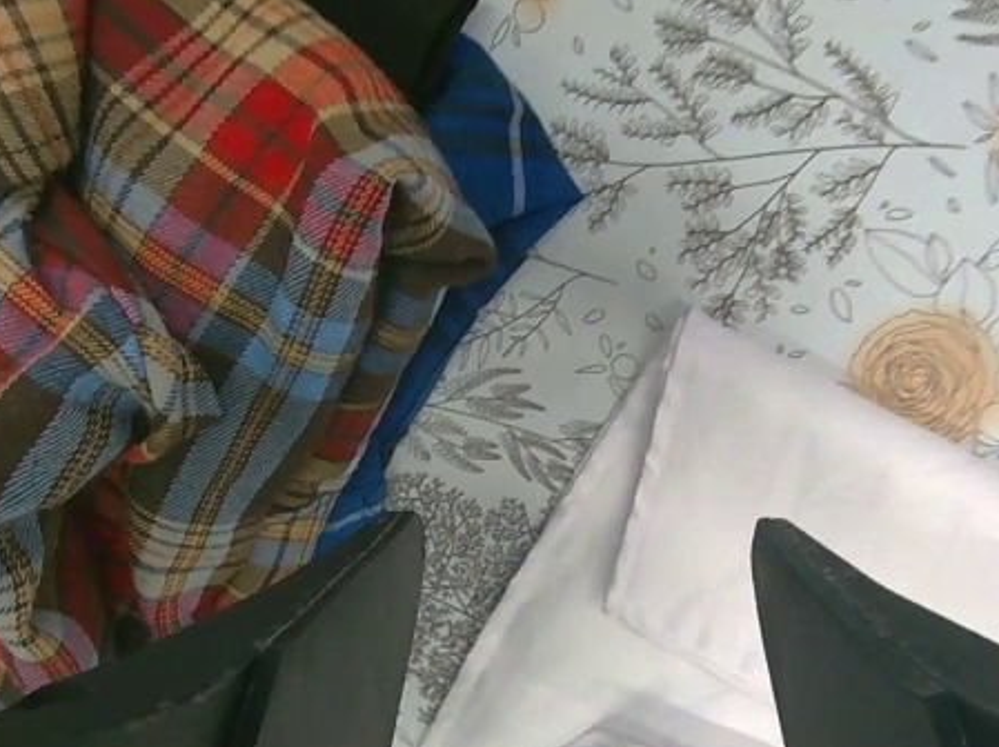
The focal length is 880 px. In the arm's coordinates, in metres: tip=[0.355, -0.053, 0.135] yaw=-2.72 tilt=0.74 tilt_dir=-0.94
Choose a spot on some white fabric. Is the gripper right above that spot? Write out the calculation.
White fabric: at (759, 434)
Where the gripper would land: (659, 435)
Error right in the picture ≈ 0.029 m
Error up in the picture ≈ 0.001 m
Picture right, in the arm's axes = (cos(yaw), sin(yaw)) = (cos(-2.72), sin(-2.72)) = (-0.912, -0.409)
Picture up, in the arm's axes = (-sin(yaw), cos(yaw)) = (0.409, -0.912)
Move = error right × picture right + error up × picture up = 0.029 × (-0.912, -0.409) + 0.001 × (0.409, -0.912) = (-0.026, -0.013) m
Target = tip + move = (0.355, -0.053) + (-0.026, -0.013) = (0.329, -0.066) m
Distance to move = √((-0.026)² + (-0.013)²) = 0.029 m
Lined up (within 0.02 m)? 0.029 ≥ 0.02, so no
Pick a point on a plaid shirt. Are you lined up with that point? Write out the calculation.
Plaid shirt: at (156, 336)
Where the gripper would land: (659, 435)
Error right in the picture ≈ -0.080 m
Error up in the picture ≈ 0.034 m
Picture right, in the arm's axes = (cos(yaw), sin(yaw)) = (cos(-2.72), sin(-2.72)) = (-0.912, -0.409)
Picture up, in the arm's axes = (-sin(yaw), cos(yaw)) = (0.409, -0.912)
Move = error right × picture right + error up × picture up = -0.080 × (-0.912, -0.409) + 0.034 × (0.409, -0.912) = (0.087, 0.002) m
Target = tip + move = (0.355, -0.053) + (0.087, 0.002) = (0.442, -0.051) m
Distance to move = √(0.087² + 0.002²) = 0.087 m
Lined up (within 0.02 m)? 0.087 ≥ 0.02, so no
